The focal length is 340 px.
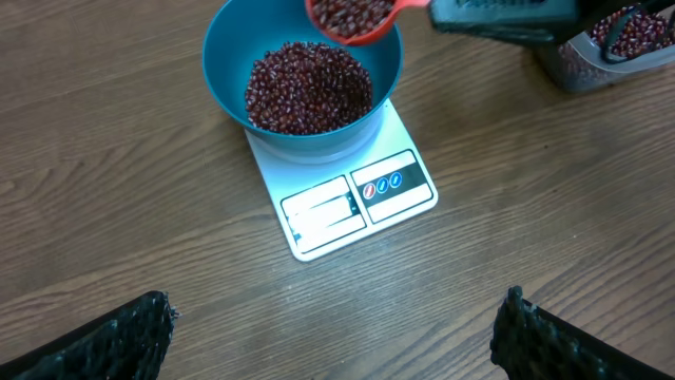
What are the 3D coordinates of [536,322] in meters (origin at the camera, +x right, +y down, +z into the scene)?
(0.045, 0.030, 0.078)

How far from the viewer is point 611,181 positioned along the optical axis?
1.184 ft

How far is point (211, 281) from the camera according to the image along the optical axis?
32.1 centimetres

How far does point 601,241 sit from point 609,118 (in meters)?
0.147

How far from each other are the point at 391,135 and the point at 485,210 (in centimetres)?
12.2

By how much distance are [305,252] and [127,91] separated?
0.279 m

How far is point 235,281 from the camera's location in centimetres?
32.1

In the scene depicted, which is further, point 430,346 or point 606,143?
point 606,143

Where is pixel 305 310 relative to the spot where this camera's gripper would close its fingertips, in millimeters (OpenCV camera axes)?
(-29, 76, 219)

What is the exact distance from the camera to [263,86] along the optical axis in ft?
1.098

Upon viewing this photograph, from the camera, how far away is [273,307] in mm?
314

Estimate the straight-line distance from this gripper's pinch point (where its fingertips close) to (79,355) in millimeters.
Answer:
57

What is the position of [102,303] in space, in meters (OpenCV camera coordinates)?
(-0.217, 0.104, 0.313)

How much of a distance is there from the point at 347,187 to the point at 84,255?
10.27 inches

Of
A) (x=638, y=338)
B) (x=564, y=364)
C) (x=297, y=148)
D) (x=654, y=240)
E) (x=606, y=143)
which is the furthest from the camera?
(x=606, y=143)

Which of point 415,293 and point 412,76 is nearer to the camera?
point 415,293

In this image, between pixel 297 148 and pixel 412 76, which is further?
pixel 412 76

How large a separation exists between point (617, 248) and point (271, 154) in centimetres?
35.5

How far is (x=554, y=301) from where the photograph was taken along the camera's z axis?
0.320 metres

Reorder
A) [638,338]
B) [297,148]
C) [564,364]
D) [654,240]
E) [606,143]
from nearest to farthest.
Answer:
[564,364] < [297,148] < [638,338] < [654,240] < [606,143]

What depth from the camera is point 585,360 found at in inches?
2.48

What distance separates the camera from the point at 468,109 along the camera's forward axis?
38.6 cm

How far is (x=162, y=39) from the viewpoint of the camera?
411 millimetres

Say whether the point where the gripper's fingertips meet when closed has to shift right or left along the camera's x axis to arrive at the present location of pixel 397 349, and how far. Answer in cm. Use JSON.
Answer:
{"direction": "right", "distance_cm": 5.4}

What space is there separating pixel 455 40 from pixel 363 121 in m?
0.235

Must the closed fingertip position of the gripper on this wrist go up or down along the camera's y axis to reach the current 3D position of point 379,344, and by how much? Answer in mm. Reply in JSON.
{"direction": "down", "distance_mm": 104}

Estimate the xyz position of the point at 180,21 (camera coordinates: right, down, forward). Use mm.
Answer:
(-194, -209, 420)
